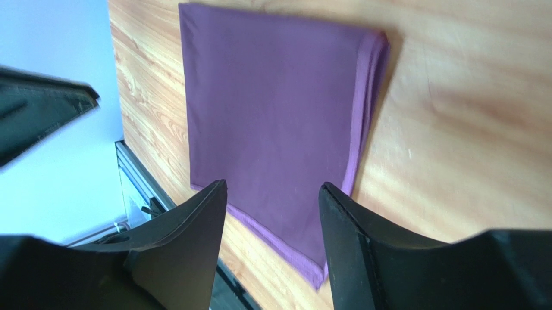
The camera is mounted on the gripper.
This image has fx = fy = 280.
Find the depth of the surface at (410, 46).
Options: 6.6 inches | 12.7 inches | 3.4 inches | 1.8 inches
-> 6.6 inches
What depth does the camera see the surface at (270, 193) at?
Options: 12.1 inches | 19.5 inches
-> 12.1 inches
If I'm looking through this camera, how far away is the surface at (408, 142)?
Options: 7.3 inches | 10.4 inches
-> 7.3 inches
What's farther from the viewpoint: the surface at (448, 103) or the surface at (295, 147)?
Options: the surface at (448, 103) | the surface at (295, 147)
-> the surface at (295, 147)
